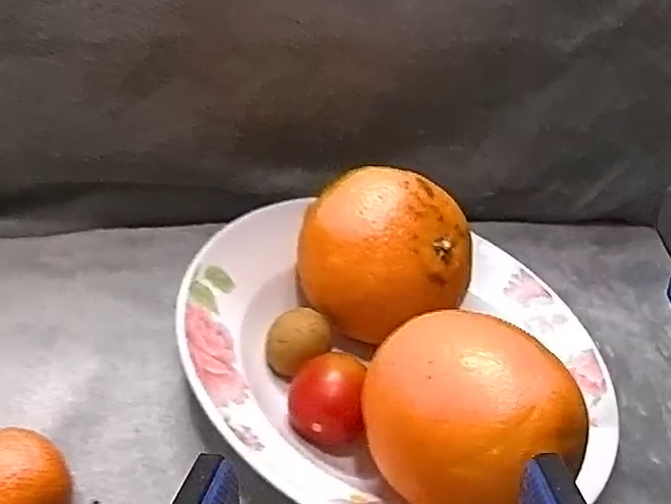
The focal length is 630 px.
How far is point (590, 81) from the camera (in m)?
0.34
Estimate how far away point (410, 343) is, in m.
0.19
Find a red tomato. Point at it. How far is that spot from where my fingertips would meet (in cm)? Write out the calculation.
Where the fingertips would meet: pixel (379, 468), depth ≈ 13.1 cm
Red tomato: pixel (326, 393), depth ≈ 21.1 cm
Forward = object depth - fingertip depth = 21.1 - 13.1 = 8.0 cm
Right of the fingertips ≈ -1.8 cm
Down from the fingertips ≈ -0.5 cm
Distance = √(forward² + right² + down²) = √(8.0² + (-1.8)² + (-0.5)²) = 8.2 cm
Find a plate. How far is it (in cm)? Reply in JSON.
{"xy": [241, 278], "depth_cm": 24.7}
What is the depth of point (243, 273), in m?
0.25
